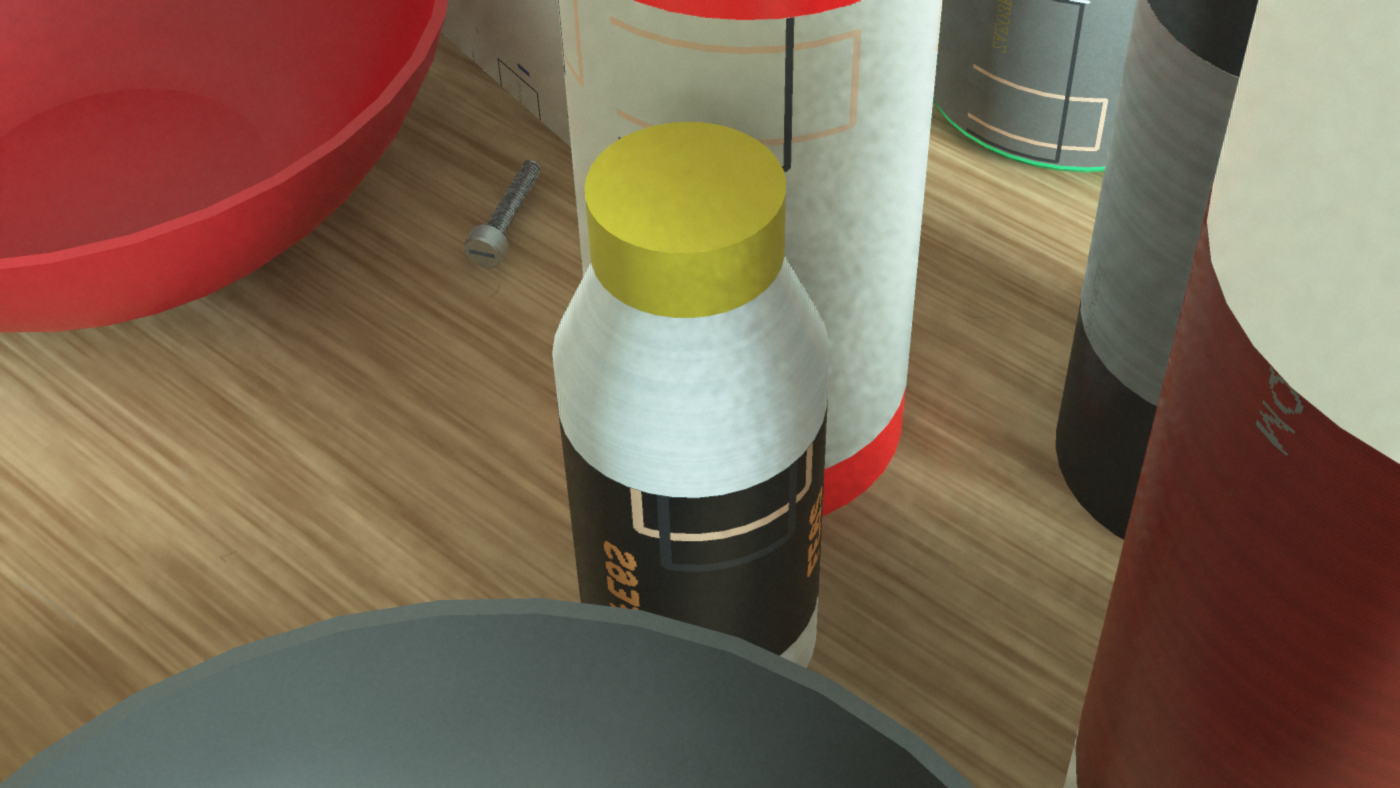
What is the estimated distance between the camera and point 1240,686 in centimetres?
21.4

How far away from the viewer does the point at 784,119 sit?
11.28 inches

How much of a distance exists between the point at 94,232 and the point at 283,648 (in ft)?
0.609

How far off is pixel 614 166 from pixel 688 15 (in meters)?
0.027

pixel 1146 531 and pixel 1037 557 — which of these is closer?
pixel 1146 531

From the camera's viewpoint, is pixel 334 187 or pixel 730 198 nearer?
pixel 730 198

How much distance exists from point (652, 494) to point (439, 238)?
0.530 ft

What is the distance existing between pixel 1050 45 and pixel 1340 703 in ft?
0.773

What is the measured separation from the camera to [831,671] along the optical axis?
0.339 metres

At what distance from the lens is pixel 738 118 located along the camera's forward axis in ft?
0.938

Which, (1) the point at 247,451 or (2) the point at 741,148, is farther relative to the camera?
(1) the point at 247,451

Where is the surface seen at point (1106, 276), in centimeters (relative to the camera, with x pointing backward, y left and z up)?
(-32.7, -7.5, 2.2)

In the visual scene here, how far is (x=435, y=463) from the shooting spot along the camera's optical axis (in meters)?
0.377

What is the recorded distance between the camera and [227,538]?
1.196ft

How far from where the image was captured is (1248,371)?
189mm

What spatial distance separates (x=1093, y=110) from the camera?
16.47 inches

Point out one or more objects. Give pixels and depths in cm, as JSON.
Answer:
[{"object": "bottle", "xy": [695, 392], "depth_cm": 27.1}]

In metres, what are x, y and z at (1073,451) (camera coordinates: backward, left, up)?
(-0.362, -0.076, -0.012)
